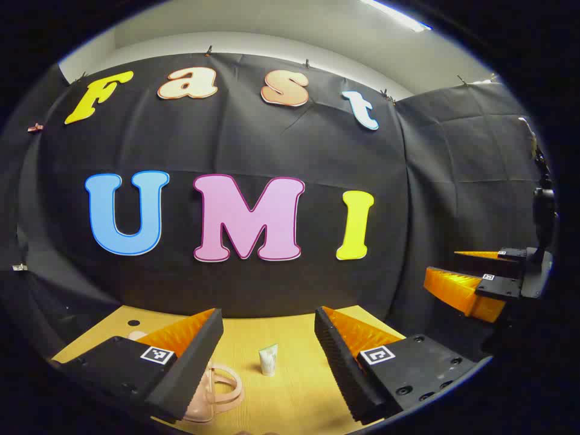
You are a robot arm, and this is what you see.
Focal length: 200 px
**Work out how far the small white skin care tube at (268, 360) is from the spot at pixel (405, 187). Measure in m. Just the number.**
0.968

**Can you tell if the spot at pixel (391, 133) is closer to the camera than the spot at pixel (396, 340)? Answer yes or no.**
no

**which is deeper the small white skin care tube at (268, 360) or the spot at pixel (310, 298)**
spot at pixel (310, 298)

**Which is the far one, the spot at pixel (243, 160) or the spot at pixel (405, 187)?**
spot at pixel (405, 187)

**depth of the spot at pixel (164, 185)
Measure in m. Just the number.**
0.522

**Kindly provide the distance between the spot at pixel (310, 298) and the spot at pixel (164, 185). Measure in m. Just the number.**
0.716

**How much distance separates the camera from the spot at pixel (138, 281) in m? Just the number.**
0.520

